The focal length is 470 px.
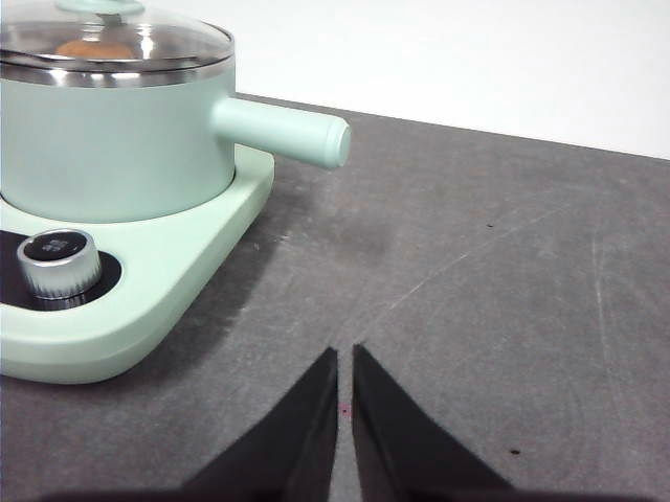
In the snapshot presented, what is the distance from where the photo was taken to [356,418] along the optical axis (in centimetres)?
10.9

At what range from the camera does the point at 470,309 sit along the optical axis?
1.115 feet

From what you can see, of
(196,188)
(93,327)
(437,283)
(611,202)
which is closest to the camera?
(93,327)

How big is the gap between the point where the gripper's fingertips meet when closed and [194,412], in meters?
0.154

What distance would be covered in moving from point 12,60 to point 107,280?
4.68 inches

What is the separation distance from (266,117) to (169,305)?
4.93 inches

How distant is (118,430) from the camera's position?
231 millimetres

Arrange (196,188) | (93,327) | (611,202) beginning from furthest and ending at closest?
(611,202) > (196,188) > (93,327)

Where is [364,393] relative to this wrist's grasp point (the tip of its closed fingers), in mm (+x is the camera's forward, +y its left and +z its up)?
(-29, -3, 1)

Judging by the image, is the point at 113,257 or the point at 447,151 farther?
the point at 447,151

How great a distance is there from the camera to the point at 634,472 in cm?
24.2

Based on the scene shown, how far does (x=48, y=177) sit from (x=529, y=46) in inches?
23.50

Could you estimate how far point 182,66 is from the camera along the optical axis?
0.261 metres

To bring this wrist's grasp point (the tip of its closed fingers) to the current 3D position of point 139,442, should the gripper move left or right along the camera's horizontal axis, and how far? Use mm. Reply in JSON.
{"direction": "left", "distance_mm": 98}

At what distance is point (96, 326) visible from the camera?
21.2cm

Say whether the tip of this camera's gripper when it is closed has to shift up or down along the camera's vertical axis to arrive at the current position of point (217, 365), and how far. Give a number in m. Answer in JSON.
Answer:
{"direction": "down", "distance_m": 0.037}

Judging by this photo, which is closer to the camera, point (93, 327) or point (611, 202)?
point (93, 327)

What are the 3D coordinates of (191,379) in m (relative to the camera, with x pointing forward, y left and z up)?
(0.261, 0.084, -0.072)

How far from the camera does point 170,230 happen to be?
0.925 ft

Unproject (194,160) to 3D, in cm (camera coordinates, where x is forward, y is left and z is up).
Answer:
(29.2, 9.2, 5.5)

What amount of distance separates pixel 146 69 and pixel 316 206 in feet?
0.713

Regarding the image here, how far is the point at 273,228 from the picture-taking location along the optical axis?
402mm

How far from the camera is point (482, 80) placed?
661mm

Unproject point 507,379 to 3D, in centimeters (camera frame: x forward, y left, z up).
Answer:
(28.6, -9.9, -7.9)

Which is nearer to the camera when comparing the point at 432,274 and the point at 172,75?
the point at 172,75

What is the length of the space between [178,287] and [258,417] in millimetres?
80

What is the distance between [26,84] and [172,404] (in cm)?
17.8
